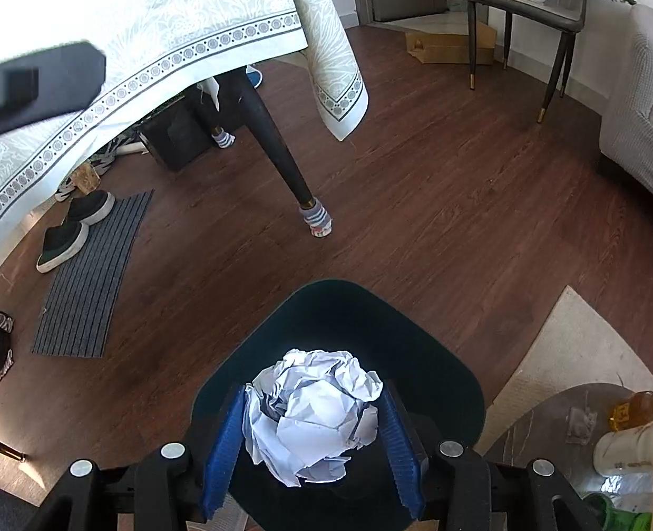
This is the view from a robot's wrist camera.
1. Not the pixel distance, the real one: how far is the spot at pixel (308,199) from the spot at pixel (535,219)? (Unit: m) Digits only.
0.55
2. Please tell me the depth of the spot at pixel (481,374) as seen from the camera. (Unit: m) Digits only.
0.50
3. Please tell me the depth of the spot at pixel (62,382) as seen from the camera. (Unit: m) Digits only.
0.60
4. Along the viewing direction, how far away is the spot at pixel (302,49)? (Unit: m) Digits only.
0.31
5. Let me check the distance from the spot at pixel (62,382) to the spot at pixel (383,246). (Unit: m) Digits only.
0.88
